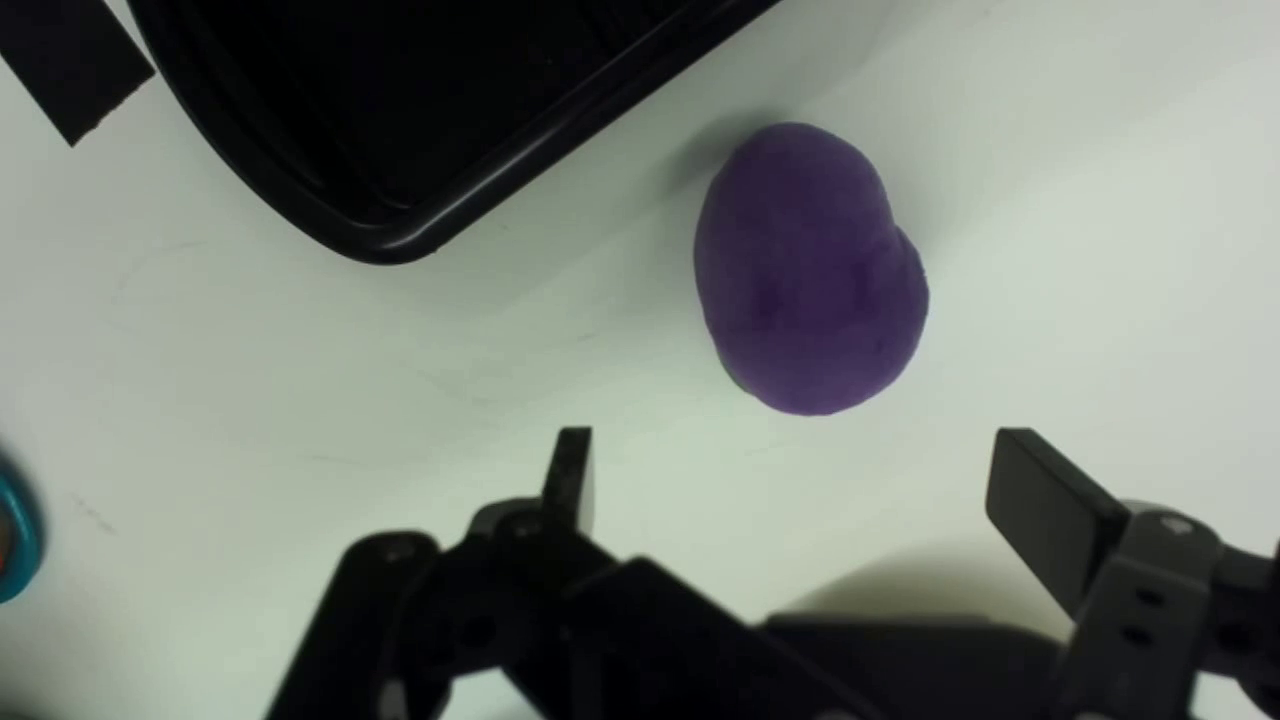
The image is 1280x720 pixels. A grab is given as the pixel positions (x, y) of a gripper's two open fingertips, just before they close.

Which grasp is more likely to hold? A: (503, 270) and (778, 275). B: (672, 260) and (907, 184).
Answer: B

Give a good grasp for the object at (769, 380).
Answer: [[670, 315], [943, 214]]

